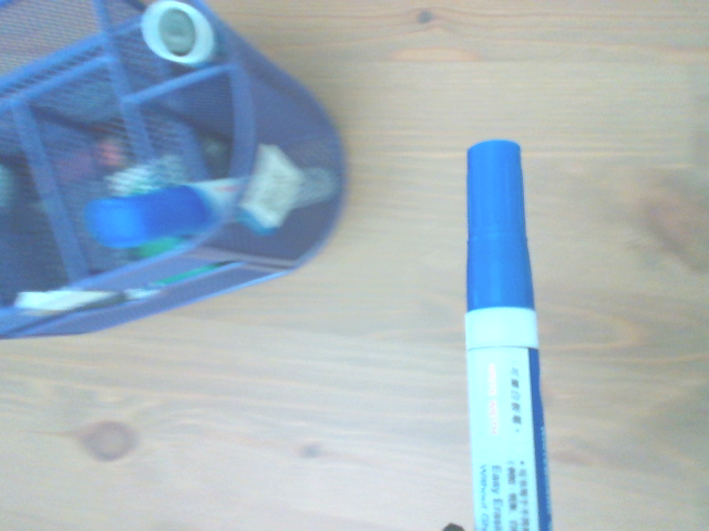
How far is the surface at (645, 352) from me, looking through this camera (millimetres)?
299
Could you estimate how far the surface at (380, 141) is from the camera (millimetres)?
327
Quick one: depth of the surface at (287, 441) (millimetres)?
343
